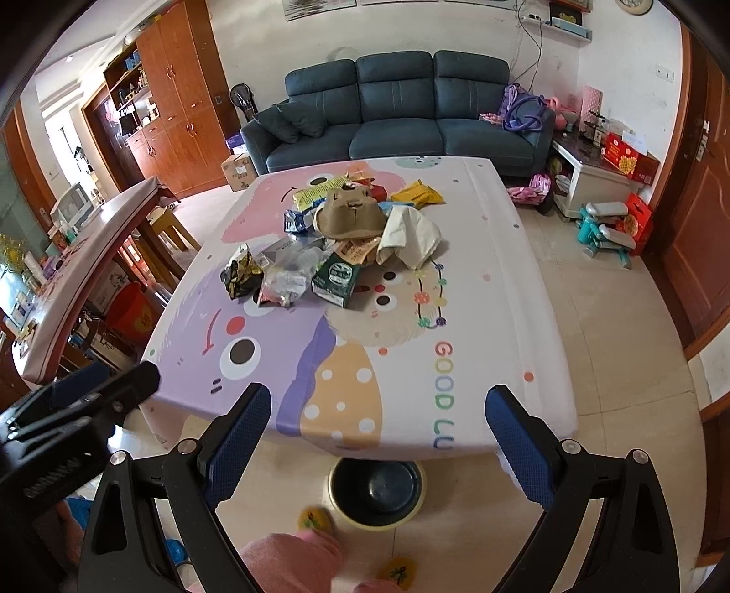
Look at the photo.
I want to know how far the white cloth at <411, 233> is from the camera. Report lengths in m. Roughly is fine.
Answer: ~0.38m.
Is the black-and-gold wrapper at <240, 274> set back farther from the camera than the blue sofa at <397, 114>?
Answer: No.
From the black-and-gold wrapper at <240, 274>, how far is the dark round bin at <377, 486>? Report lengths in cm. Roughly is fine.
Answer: ~73cm.
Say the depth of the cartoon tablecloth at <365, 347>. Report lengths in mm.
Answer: ~334mm.
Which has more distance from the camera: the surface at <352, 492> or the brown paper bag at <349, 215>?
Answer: The surface at <352, 492>.
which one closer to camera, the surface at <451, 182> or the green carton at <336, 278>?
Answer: The green carton at <336, 278>.
